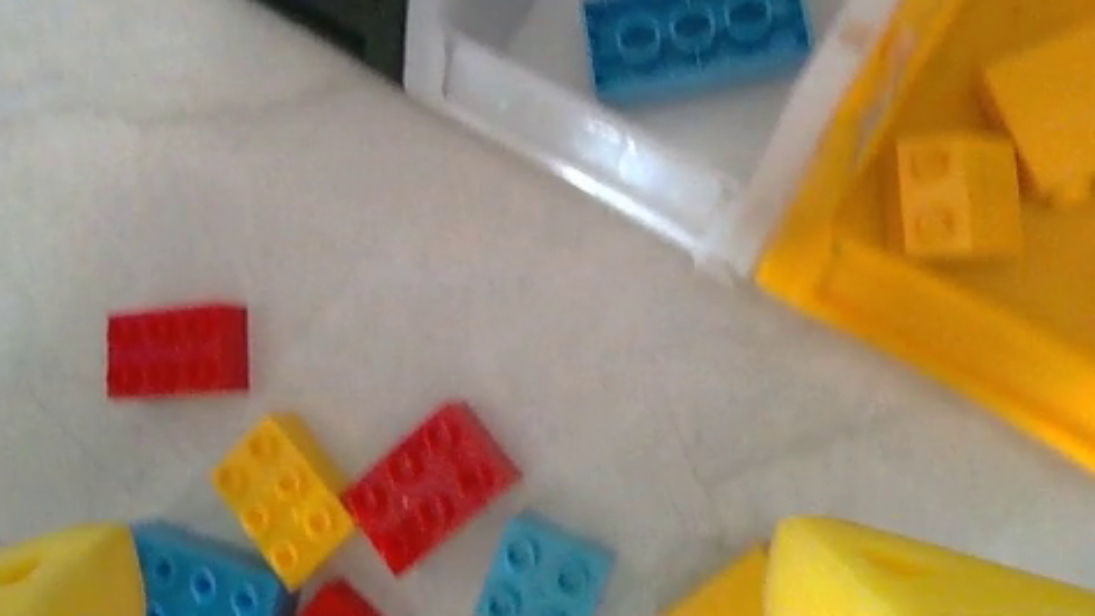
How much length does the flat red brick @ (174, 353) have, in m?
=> 0.052 m
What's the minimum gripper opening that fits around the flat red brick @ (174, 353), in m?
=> 0.032 m
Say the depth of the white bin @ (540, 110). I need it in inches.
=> 10.4 in
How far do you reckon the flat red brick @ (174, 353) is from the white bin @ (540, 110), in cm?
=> 15.6 cm
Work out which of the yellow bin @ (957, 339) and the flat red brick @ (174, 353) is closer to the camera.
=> the yellow bin
